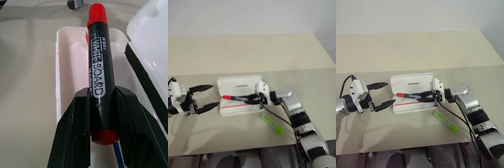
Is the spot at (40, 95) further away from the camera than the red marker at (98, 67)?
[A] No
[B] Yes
[B] Yes
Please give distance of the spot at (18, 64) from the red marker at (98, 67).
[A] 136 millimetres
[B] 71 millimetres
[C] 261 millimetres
[A] 136 millimetres
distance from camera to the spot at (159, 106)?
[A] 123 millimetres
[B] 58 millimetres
[A] 123 millimetres
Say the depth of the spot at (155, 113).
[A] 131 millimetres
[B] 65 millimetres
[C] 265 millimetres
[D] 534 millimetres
[A] 131 millimetres
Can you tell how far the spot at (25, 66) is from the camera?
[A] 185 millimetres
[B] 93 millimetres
[A] 185 millimetres
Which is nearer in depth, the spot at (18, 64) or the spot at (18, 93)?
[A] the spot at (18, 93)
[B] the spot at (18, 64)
[A] the spot at (18, 93)
